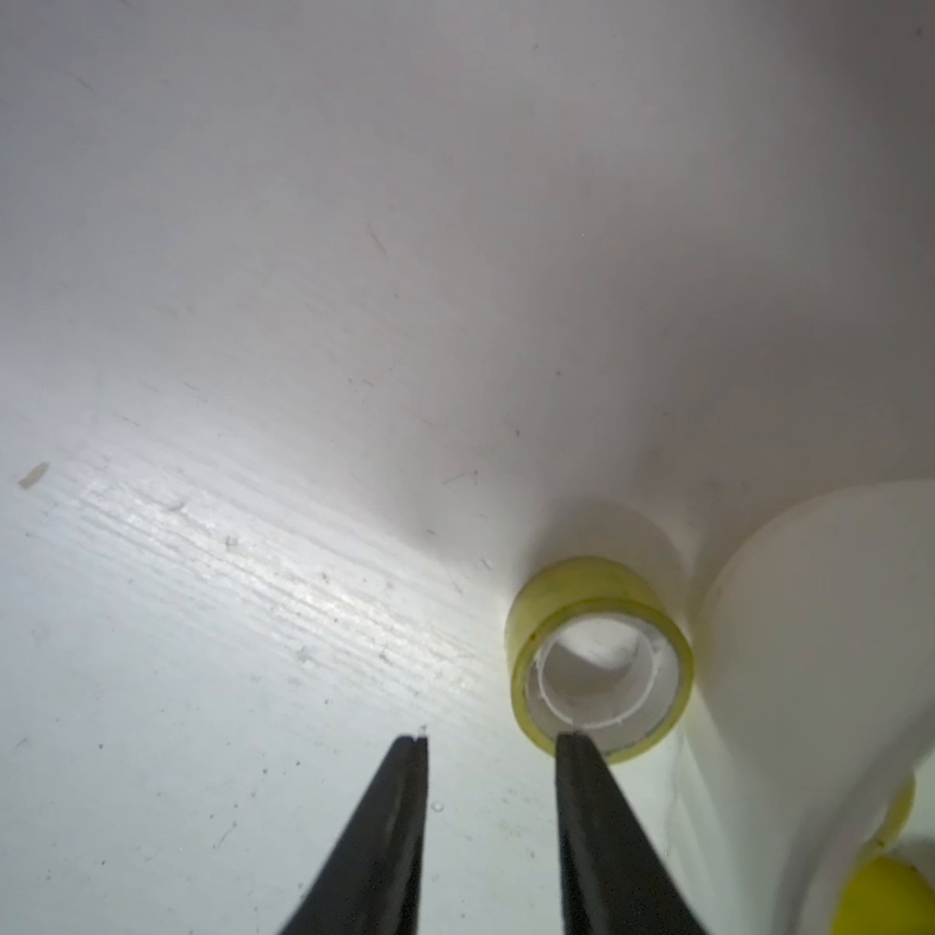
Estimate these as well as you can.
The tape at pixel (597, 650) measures 41 millimeters across.
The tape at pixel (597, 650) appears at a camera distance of 136 millimeters.
